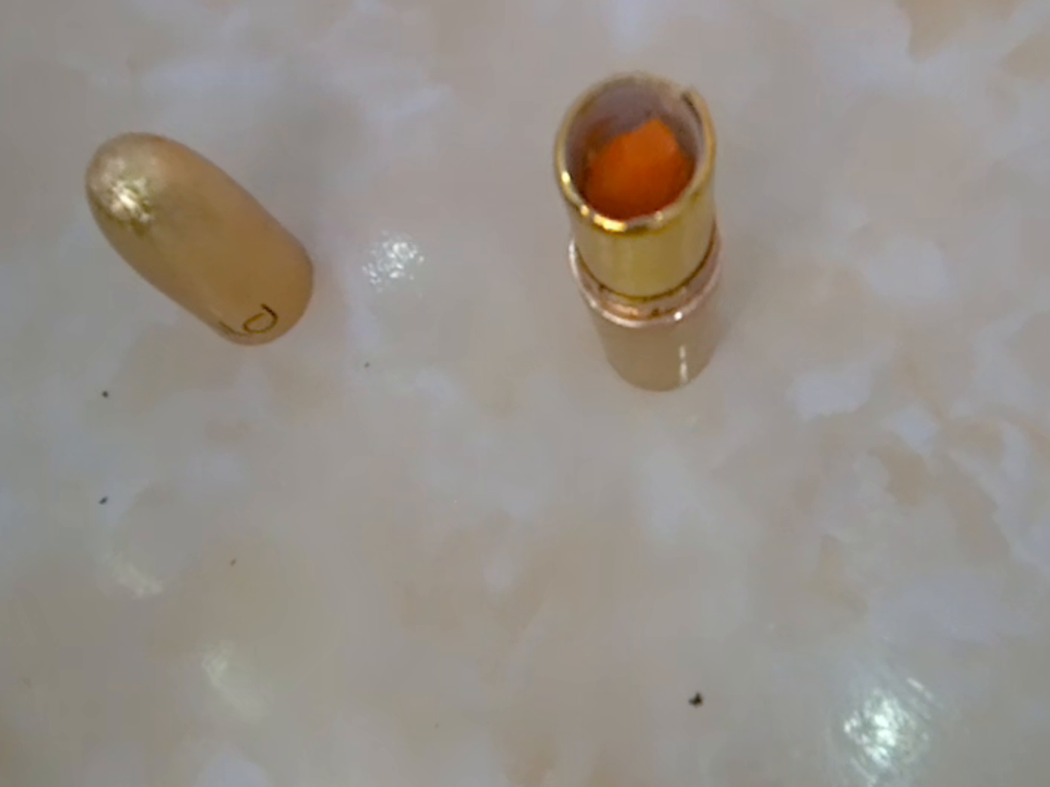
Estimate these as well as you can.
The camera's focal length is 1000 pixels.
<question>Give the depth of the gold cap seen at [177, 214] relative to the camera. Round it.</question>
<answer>Roughly 5 inches.</answer>
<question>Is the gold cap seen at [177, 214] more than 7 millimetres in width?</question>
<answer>Yes.</answer>
